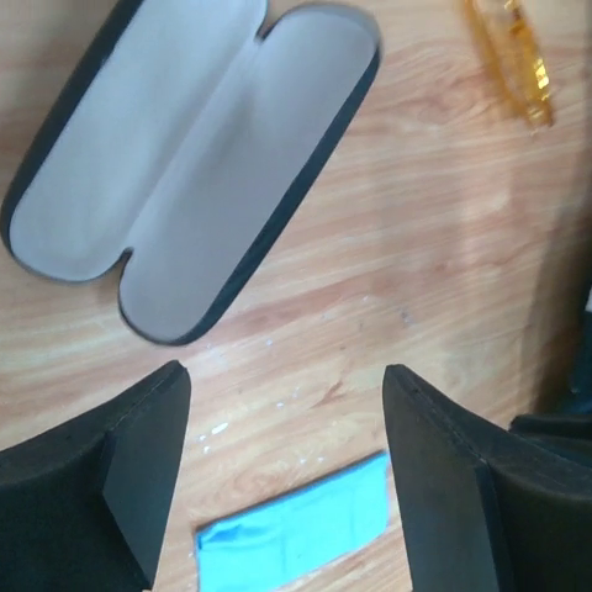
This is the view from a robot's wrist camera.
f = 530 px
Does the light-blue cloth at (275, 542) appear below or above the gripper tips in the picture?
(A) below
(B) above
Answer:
(A) below
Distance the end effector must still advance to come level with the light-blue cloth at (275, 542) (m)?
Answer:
0.017 metres
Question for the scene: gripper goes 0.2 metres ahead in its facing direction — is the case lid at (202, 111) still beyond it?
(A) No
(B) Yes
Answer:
(A) No
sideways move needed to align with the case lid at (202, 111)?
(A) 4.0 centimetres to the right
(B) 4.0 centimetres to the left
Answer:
(B) 4.0 centimetres to the left
